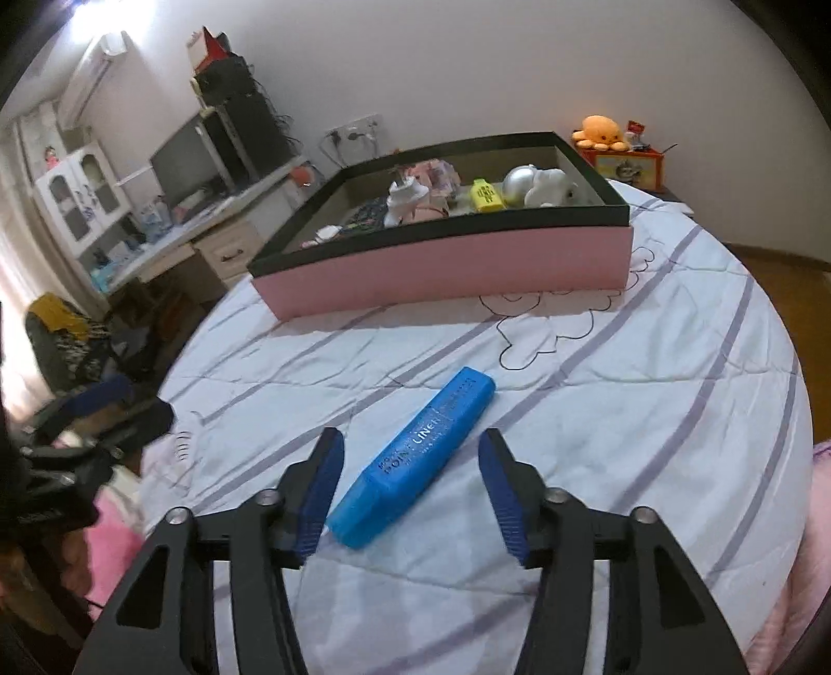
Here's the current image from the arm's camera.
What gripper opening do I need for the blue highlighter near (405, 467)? 2.5 cm
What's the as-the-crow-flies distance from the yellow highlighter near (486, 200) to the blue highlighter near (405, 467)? 22.7 cm
